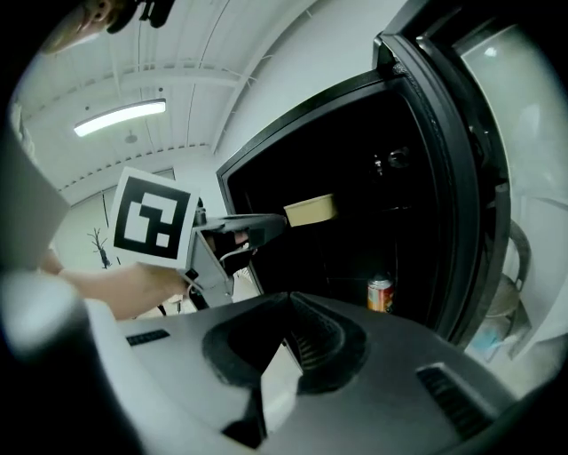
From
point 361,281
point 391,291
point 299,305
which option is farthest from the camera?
point 361,281

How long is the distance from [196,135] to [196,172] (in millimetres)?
847

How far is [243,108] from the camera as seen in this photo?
1583 mm

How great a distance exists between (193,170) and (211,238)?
3551mm

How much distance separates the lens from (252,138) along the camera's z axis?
19.0cm

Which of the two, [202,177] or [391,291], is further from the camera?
[202,177]

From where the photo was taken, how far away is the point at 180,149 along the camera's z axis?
2.40 m

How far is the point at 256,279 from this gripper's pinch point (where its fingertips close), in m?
0.22

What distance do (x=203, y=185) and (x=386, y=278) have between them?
138.63 inches

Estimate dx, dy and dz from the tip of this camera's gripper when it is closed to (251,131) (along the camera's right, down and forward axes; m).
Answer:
(-0.506, -1.391, 1.521)

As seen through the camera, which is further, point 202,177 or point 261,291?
point 202,177

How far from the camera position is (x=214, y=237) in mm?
127

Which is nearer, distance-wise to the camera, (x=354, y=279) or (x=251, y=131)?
(x=354, y=279)

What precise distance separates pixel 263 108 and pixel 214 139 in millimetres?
1903

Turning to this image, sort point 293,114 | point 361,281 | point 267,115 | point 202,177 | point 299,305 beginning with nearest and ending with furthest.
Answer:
1. point 299,305
2. point 293,114
3. point 361,281
4. point 267,115
5. point 202,177

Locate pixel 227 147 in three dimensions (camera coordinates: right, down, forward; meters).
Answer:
(-1.201, -1.569, 2.312)

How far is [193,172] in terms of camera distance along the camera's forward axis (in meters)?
2.62

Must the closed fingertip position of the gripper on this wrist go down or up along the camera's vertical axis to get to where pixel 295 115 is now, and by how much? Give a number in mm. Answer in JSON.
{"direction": "up", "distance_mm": 197}

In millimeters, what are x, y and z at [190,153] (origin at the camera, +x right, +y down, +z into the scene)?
(-2330, -1754, 2546)

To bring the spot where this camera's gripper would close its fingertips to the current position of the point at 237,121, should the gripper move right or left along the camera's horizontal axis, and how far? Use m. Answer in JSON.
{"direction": "left", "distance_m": 0.829}

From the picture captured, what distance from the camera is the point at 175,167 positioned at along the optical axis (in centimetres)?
237.8

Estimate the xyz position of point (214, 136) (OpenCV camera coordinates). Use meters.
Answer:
(-1.669, -2.047, 2.474)

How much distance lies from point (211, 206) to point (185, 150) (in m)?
1.54

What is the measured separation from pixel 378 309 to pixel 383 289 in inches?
2.42

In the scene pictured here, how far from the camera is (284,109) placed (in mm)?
1115

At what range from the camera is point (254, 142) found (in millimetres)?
191

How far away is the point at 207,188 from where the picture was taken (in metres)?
2.82
